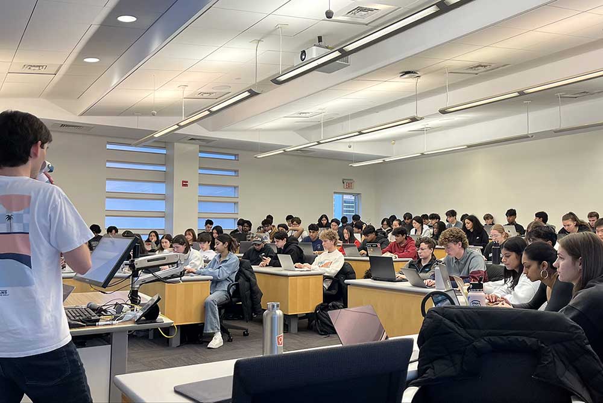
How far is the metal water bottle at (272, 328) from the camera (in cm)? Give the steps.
Edge pixels: (273, 302), (273, 354)
True size ≈ 18.9 cm
Size in pixels = 354 − 302 = 52 px
Focal length ≈ 560 px
Distance from the camera = focal length × true size ÷ size in pixels = 560 × 18.9 ÷ 52 = 203.5 cm
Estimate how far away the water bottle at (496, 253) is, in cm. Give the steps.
Edge pixels: (496, 243), (495, 264)
True size ≈ 25.9 cm
Size in pixels = √((496 − 495)² + (264 − 243)²) = 21 px
Distance from the camera = focal length × true size ÷ size in pixels = 560 × 25.9 ÷ 21 = 690.7 cm
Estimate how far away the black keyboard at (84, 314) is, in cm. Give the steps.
Edge pixels: (65, 314), (99, 316)
True size ≈ 18.0 cm
Size in pixels = √((99 − 65)² + (316 − 314)²) = 34 px
Distance from the camera = focal length × true size ÷ size in pixels = 560 × 18.0 ÷ 34 = 296.5 cm
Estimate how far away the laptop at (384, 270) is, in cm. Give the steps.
Edge pixels: (369, 269), (395, 269)
True size ≈ 26.8 cm
Size in pixels = 395 − 369 = 26 px
Distance from the camera = focal length × true size ÷ size in pixels = 560 × 26.8 ÷ 26 = 577.2 cm
